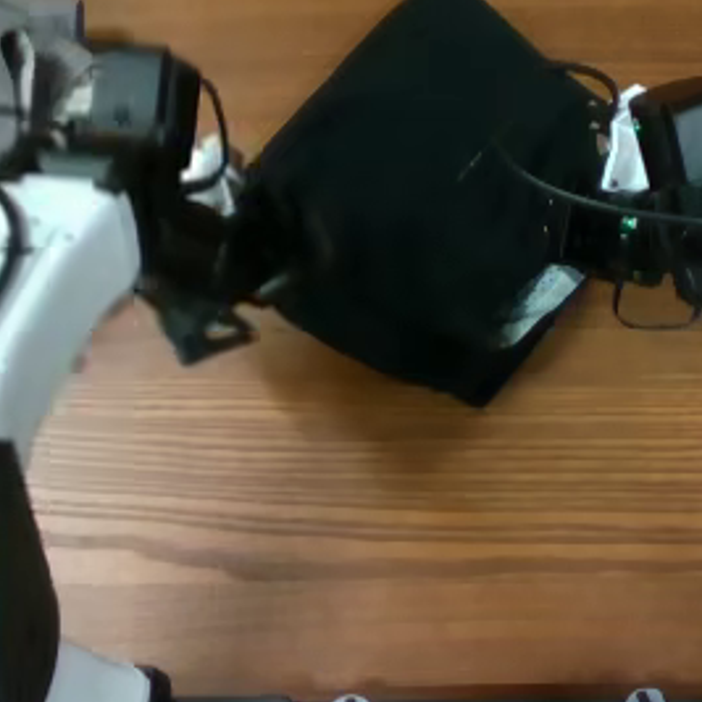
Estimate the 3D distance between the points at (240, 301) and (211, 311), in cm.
2.1
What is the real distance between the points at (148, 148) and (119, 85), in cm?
8.2
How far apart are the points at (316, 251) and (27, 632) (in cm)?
35.0
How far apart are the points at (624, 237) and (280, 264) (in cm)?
23.4
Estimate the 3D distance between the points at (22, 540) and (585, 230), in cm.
47.6
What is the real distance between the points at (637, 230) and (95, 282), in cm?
37.7
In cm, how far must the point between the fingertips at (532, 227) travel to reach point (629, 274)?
10.3
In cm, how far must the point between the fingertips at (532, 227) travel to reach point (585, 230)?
10.4
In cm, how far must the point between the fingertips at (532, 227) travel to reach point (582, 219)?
10.6
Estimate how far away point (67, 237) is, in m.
0.55
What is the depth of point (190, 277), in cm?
72.2
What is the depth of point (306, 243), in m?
0.77
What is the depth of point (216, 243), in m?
0.73
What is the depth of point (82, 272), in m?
0.55
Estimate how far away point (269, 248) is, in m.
0.76
